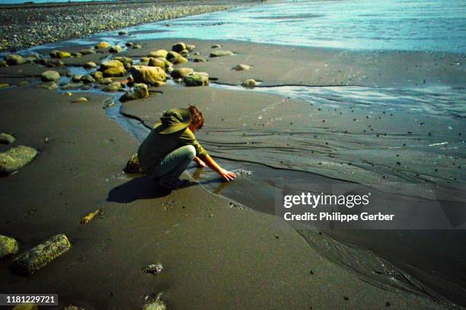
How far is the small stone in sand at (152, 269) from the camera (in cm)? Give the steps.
Edge pixels: (142, 269), (163, 269)
Physical size: about 22.8 cm
Size in the image = 163 - 142 = 21 px
Focal length: about 290 px
Distance from the camera = focal length * physical size / size in the image = 290 * 22.8 / 21 = 314.9 cm
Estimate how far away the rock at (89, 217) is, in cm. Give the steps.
Edge pixels: (80, 223), (101, 209)
Physical size: about 35.9 cm
Size in the image = sqrt((101 - 80)^2 + (223 - 209)^2) = 25 px
Distance from the camera = focal length * physical size / size in the image = 290 * 35.9 / 25 = 416.4 cm
